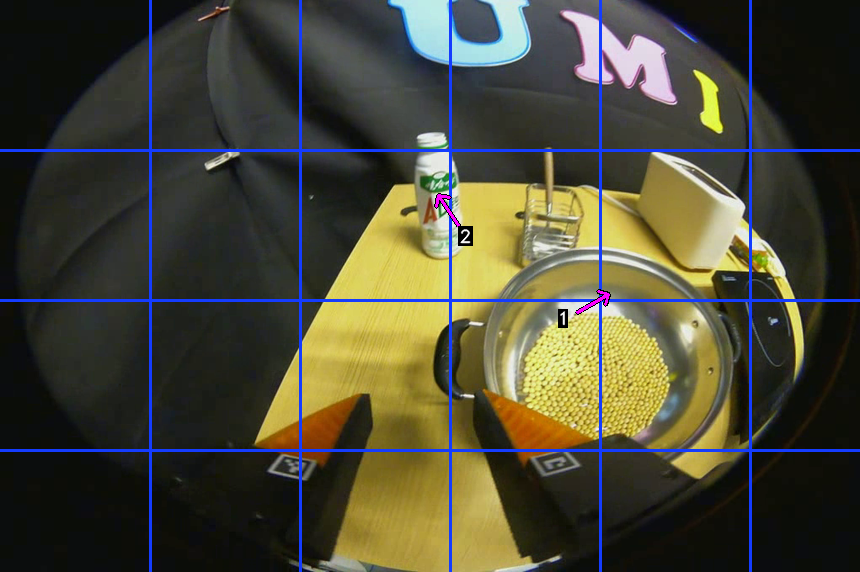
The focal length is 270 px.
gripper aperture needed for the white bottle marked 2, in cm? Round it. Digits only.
6
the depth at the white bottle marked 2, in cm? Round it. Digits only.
32
